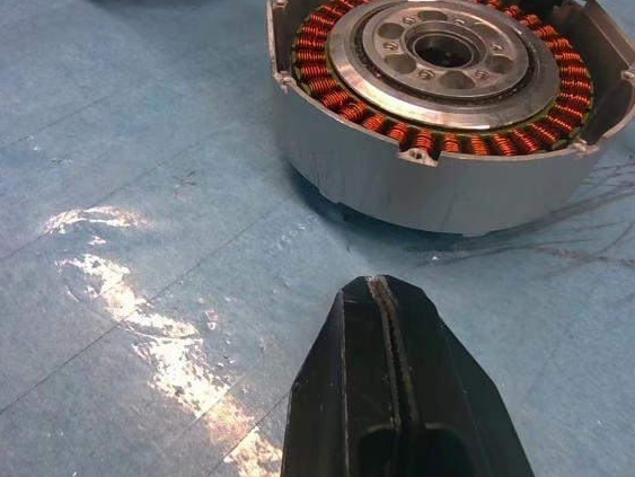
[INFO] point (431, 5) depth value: 13.3 cm
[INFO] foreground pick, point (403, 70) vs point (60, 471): point (60, 471)
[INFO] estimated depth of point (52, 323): 9.9 cm
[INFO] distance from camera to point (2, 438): 8.6 cm
